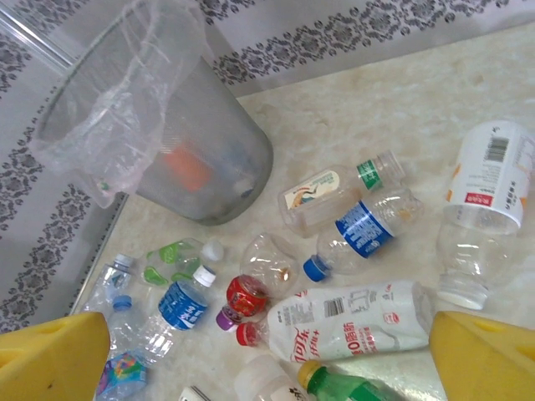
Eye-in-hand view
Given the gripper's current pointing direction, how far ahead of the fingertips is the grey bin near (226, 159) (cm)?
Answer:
The grey bin near (226, 159) is 40.2 cm ahead.
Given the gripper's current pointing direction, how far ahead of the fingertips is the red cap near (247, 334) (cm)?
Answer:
The red cap near (247, 334) is 23.6 cm ahead.
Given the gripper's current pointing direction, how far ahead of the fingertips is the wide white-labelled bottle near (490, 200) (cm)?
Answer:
The wide white-labelled bottle near (490, 200) is 19.9 cm ahead.
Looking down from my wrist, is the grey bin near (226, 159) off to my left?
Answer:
Yes.
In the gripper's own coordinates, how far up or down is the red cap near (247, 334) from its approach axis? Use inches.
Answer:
The TCP, moving up or down in the end effector's frame to center on the red cap near (247, 334), needs to go 10.2 in down.
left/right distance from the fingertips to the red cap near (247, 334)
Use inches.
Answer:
About 1.0 in left.
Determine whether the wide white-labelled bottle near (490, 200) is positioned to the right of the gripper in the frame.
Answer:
Yes.
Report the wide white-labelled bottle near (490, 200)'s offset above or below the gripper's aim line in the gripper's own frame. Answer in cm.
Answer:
The up/down offset of the wide white-labelled bottle near (490, 200) from the tool axis, in the gripper's own frame, is 5.4 cm down.
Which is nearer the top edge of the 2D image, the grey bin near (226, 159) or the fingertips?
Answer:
The grey bin near (226, 159) is closer to the top edge than the fingertips.
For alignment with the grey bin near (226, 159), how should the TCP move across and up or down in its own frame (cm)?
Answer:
The sideways and vertical offset from the gripper's axis to the grey bin near (226, 159) is 6.1 cm left and 8.2 cm down.
